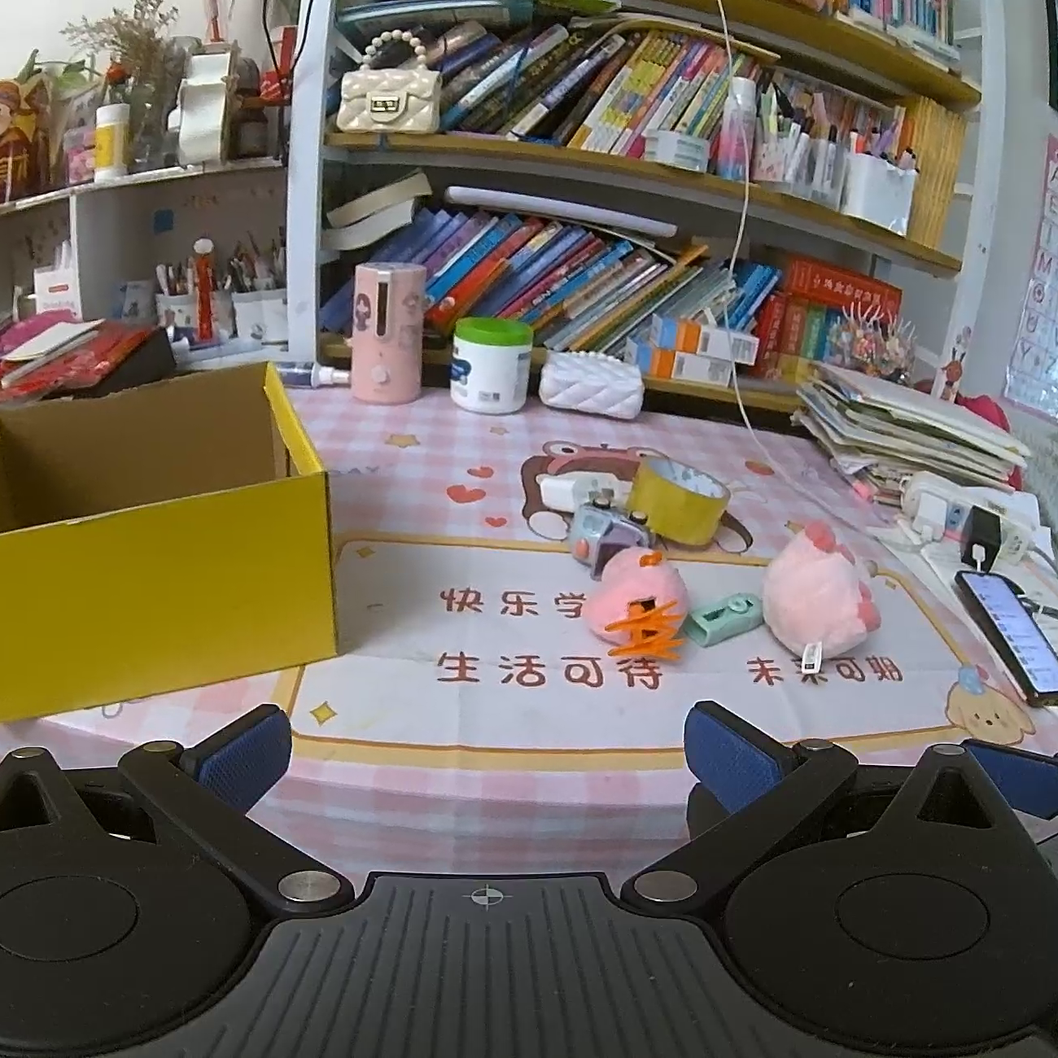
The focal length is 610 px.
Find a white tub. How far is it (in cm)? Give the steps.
Position in the image: (492, 365)
Edge pixels: (449, 362), (530, 370)
Size in pixels = √((530 - 449)² + (370 - 362)²) = 81 px
True size ≈ 9.4 cm
Distance from the camera = focal length · true size / size in pixels = 610 · 9.4 / 81 = 70.8 cm
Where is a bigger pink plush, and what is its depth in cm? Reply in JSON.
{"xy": [818, 603], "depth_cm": 34.6}
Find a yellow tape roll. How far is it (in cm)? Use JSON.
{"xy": [679, 499], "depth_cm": 45.8}
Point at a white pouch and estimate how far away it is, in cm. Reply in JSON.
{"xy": [592, 385], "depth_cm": 69.4}
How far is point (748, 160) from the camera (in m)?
0.620
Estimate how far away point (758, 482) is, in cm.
62.4
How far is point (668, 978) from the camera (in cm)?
4.5
